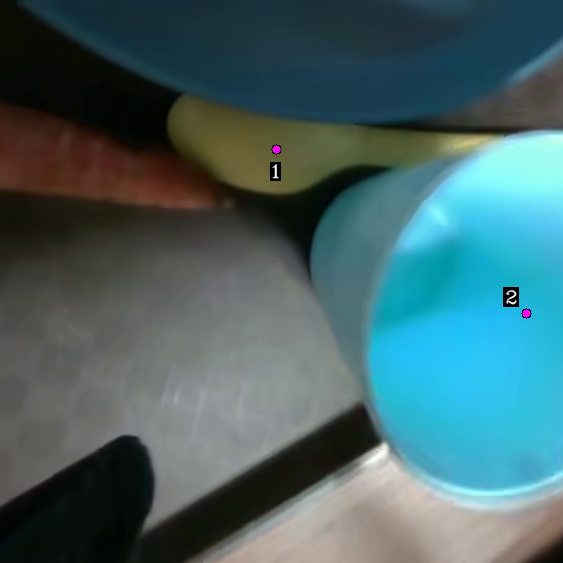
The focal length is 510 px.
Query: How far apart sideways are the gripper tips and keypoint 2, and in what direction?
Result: 4.9 centimetres right
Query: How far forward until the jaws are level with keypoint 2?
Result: About 5.6 centimetres
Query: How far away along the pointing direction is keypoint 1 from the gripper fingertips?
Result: About 8.4 centimetres
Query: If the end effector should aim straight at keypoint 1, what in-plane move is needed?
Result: 2.4 centimetres left, 4.1 centimetres up
